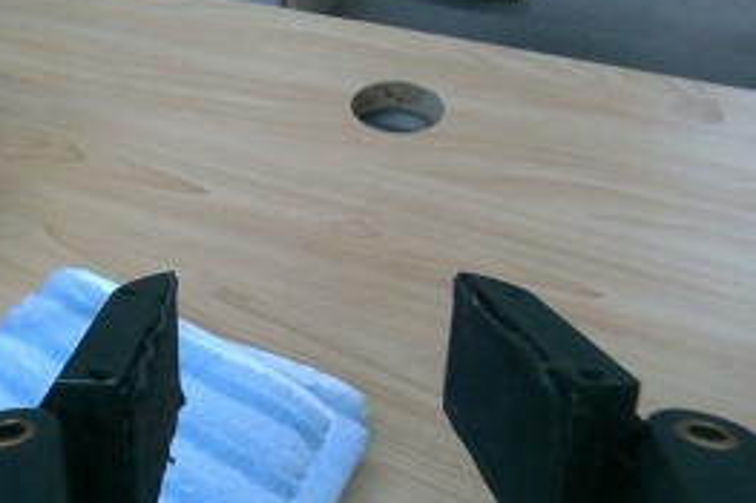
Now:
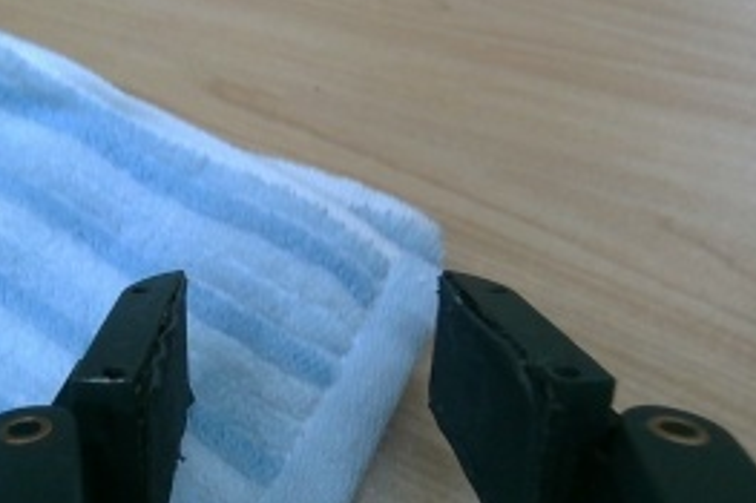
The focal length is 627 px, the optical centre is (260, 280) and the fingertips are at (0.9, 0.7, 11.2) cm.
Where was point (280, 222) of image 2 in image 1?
[264, 397]
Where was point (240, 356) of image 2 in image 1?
[241, 481]
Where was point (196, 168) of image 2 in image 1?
[213, 360]
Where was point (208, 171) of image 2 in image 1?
[220, 362]
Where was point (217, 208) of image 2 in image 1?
[225, 387]
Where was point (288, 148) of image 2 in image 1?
[269, 337]
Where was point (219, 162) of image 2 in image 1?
[227, 357]
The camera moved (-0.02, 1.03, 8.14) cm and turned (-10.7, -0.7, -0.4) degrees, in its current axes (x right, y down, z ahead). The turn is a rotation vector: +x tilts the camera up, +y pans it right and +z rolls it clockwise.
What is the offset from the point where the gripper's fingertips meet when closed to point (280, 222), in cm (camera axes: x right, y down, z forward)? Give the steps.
Match in image 1: (264, 397)
Lens distortion: small
Corrected for the turn = (264, 397) rotated by (10.7, 0.7, 0.4) degrees = (271, 279)
Shift in y = 279 − 222 = 57 px
Pixels from centre = 279 − 280 = -1 px
Depth = (focal length × move down − pixels from centre × move ahead) ÷ shift = (627 × 1.03 − (-1) × 8.14) ÷ 57 = (645.81 − (-8.14)) ÷ 57 = 653.95 ÷ 57 = 11.5 cm
Right of the camera = (x − centre x) × depth ÷ focal length = (280 − 260) × 11.5 ÷ 627 = 0.4 cm
Down from the camera = (y − centre y) × depth ÷ focal length = (222 − 280) × 11.5 ÷ 627 = -1.1 cm
Offset = (right, down, depth) − fingertips = (0.4, -1.1, 11.5) − (0.9, 0.7, 11.2) = (-0.5, -1.8, 0.3) cm
If I closed now, would that point be between the fingertips? maybe
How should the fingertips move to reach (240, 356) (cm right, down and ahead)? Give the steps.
Match in image 1: (241, 481)
Lens distortion: small
Corrected for the turn = (241, 481) rotated by (10.7, 0.7, 0.4) degrees = (248, 358)
Shift in x = 248 − 240 = 8 px, too small to triangulate
Estimated depth ≈ 10.9 cm
Right of the camera = (x − centre x) × depth ÷ focal length = (240 − 260) × 10.9 ÷ 627 = -0.3 cm
Down from the camera = (y − centre y) × depth ÷ focal length = (356 − 280) × 10.9 ÷ 627 = 1.3 cm
Offset = (right, down, depth) − fingertips = (-0.3, 1.3, 10.9) − (0.9, 0.7, 11.2) = (-1.2, 0.6, -0.3) cm
If I closed now, would that point be between the fingertips? yes
